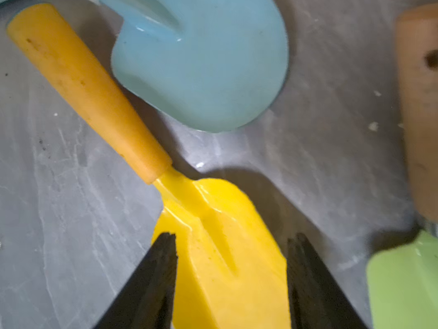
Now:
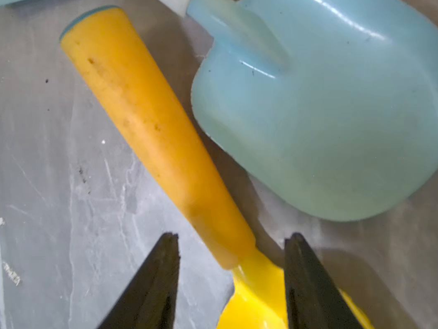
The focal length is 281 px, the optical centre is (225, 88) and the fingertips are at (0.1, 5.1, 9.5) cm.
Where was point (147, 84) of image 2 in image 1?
[74, 53]
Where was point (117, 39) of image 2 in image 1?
[47, 23]
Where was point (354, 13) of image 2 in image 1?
out of view
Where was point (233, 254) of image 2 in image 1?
[153, 172]
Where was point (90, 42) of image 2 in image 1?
[27, 27]
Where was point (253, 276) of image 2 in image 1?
[172, 188]
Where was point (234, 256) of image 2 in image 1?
[154, 174]
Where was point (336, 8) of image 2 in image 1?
out of view
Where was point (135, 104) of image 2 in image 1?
[65, 67]
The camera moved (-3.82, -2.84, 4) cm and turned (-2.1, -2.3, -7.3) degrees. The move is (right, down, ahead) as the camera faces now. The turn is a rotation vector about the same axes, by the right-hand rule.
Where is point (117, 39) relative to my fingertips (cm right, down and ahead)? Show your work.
In image 1: (47, 23)
Lens distortion: small
Corrected for the turn = (47, 23) rotated by (2.1, 2.3, 7.3) degrees = (71, -7)
Parallax in x = 71 - 117 = -46 px
Pixels from centre = 71 - 225 = -154 px
Depth = (focal length * move right - pixels from centre * move ahead) / parallax = (281 * (-3.82) - (-154) * 4) / (-46) = (-1073.42 - (-616)) / (-46) = -457.42 / (-46) = 9.9 cm
Right of the camera = (x - centre x) * depth / focal length = (117 - 225) * 9.9 / 281 = -3.8 cm
Down from the camera = (y - centre y) * depth / focal length = (39 - 88) * 9.9 / 281 = -1.7 cm
From the fingertips = (right, down, depth) - fingertips = (-3.8, -1.7, 9.9) - (0.1, 5.1, 9.5) = (-3.9, -6.8, 0.4) cm
Would the fingertips close on that exact spot? no
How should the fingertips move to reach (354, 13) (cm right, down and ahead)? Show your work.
In image 1: out of view, so can't triangulate
Depth: about 9.6 cm
Right of the camera: about 4.4 cm
Down from the camera: about -2.4 cm
From the fingertips = (right, down, depth) - fingertips = (4.4, -2.4, 9.6) - (0.1, 5.1, 9.5) = (4.3, -7.5, 0.1) cm
Would the fingertips close on that exact spot? no
